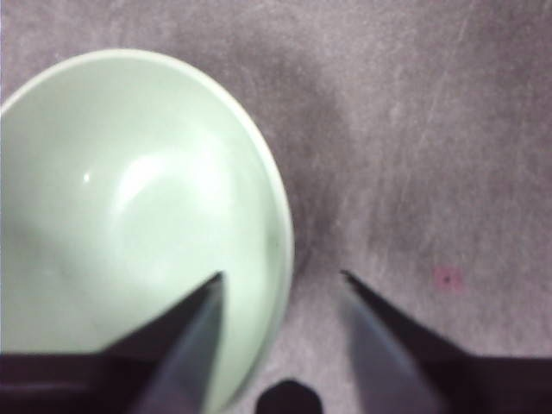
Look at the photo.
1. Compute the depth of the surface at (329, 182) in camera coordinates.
Somewhere near 16.9 centimetres.
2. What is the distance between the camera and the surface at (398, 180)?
About 16.1 centimetres from the camera.
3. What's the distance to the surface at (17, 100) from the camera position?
It's 14.5 centimetres away.
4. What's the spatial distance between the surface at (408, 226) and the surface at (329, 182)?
Looks like 3.8 centimetres.
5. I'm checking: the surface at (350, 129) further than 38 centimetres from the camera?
nope
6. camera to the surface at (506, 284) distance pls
Estimated at 14.6 centimetres.
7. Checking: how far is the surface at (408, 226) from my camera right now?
Roughly 15.8 centimetres from the viewpoint.
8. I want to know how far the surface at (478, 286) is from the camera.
The depth is 14.9 centimetres.
